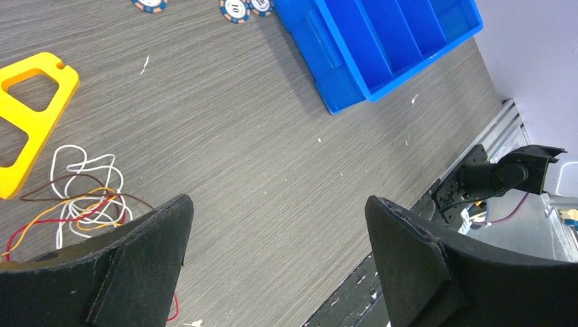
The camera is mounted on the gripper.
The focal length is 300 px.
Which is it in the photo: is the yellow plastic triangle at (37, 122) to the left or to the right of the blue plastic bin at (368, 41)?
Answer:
Left.
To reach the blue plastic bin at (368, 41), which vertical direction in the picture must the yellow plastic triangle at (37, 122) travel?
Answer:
Up.
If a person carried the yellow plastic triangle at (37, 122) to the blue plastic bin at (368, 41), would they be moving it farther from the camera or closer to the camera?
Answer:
Farther.
